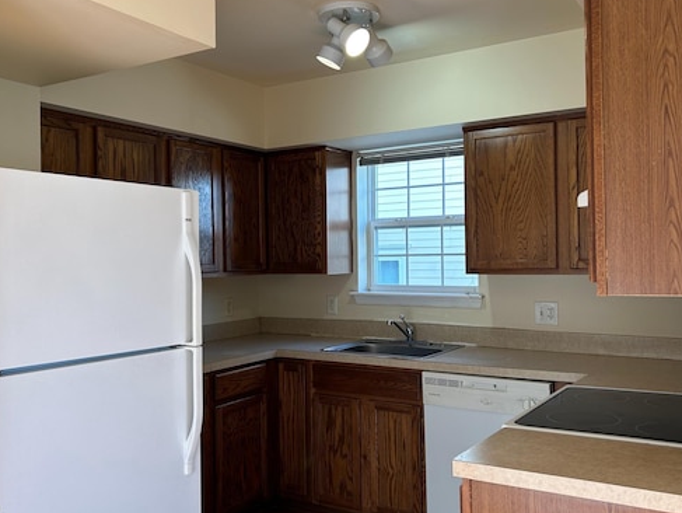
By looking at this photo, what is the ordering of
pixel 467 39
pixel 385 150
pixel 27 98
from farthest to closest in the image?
pixel 385 150 → pixel 467 39 → pixel 27 98

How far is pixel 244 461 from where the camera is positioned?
3.32 metres

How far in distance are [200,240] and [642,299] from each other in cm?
222

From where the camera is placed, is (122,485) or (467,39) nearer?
(122,485)

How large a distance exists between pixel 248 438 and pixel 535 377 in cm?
149

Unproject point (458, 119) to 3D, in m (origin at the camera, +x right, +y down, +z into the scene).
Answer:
(0.59, -0.69, 3.25)

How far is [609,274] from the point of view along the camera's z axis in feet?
4.78

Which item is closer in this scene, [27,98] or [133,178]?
[27,98]

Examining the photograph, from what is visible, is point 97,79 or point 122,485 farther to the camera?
point 97,79

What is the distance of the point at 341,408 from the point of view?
335cm

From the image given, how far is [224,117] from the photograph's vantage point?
3553 mm

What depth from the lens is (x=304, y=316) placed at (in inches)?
164

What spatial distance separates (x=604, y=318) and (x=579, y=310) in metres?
0.13

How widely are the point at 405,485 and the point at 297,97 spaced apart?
2217 millimetres

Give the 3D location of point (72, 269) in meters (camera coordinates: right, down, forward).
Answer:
(-0.73, 0.04, 1.74)

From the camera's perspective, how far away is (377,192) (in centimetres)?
403

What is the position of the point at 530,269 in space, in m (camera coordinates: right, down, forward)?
(0.92, 0.06, 3.14)

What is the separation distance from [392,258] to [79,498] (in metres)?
2.51

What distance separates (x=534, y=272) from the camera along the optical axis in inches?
123

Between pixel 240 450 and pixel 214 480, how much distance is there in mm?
208

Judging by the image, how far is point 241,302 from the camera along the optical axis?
4169 millimetres

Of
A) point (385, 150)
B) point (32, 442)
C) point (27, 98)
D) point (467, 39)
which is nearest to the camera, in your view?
point (32, 442)

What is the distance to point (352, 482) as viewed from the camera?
10.9ft
